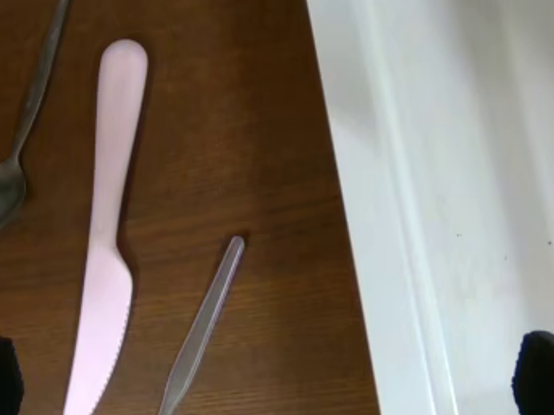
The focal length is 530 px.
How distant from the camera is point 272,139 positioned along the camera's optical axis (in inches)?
9.13

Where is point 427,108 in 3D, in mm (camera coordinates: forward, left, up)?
(220, -63, 42)

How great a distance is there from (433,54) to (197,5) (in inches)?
4.33

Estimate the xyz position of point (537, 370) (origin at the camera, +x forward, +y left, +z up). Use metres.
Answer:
(0.091, -0.045, -0.028)

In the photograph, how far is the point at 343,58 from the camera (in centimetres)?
18.0

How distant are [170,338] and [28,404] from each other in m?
0.076

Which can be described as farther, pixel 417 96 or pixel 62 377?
pixel 62 377

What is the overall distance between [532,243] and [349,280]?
0.244 ft

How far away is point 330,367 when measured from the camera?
8.78 inches

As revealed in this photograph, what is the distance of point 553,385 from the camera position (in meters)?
0.086

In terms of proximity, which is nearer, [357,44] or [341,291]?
[357,44]

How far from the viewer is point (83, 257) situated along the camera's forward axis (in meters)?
0.244

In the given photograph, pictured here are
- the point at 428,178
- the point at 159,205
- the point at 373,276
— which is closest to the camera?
the point at 373,276

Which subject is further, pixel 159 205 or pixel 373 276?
pixel 159 205

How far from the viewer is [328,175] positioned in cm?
22.7

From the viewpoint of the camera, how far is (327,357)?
223 mm

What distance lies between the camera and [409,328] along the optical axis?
6.75 inches

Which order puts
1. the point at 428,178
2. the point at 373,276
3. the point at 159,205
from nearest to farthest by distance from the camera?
the point at 373,276, the point at 428,178, the point at 159,205

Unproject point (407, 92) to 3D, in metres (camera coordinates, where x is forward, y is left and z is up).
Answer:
(0.222, -0.056, 0.049)

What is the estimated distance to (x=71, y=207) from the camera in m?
0.246

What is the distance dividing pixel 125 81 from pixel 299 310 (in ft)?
0.431

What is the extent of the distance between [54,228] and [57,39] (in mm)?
93

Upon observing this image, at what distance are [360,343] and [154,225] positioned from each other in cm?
10.4
